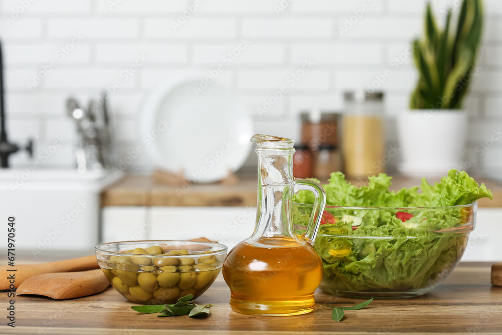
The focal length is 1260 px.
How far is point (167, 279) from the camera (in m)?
1.514
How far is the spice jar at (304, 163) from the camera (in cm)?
302.4
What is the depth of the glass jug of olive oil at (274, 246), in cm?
147.9
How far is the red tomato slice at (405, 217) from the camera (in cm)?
163.8
